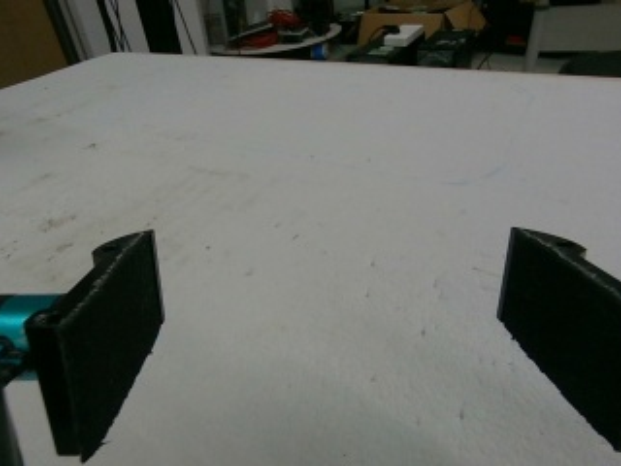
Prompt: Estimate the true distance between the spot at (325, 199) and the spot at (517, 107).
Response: Roughly 7.0 inches.

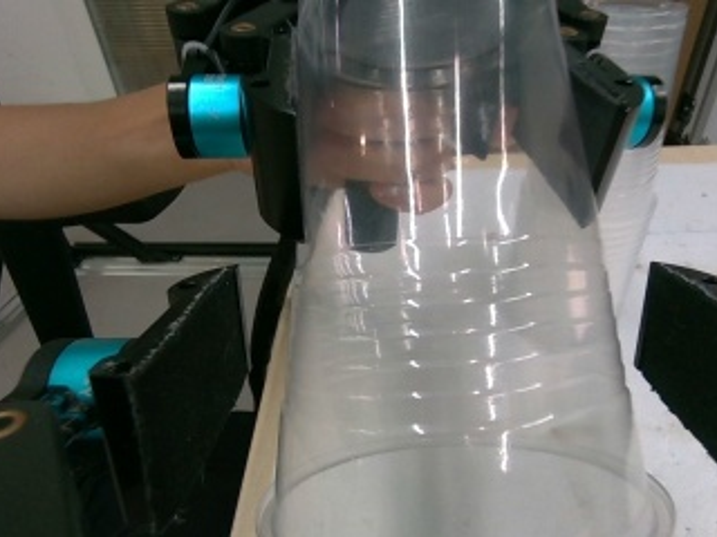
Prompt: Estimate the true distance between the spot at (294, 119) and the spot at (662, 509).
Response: Roughly 9.1 inches.

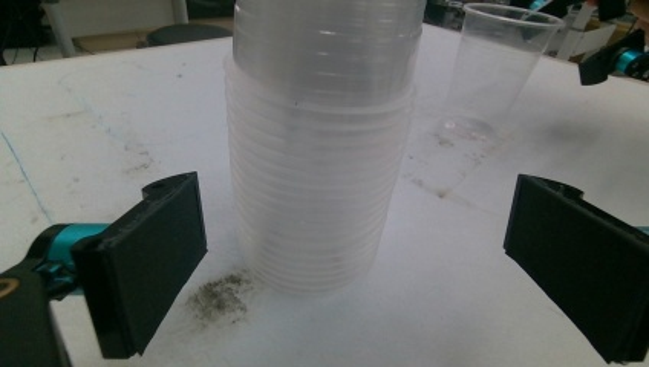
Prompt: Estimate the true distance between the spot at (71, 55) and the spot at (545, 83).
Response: Roughly 70.4 inches.

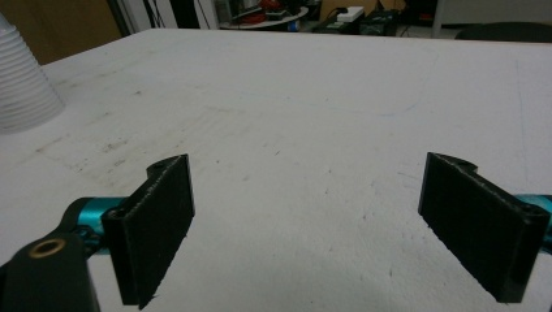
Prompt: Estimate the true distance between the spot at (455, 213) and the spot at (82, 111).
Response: Roughly 14.4 inches.

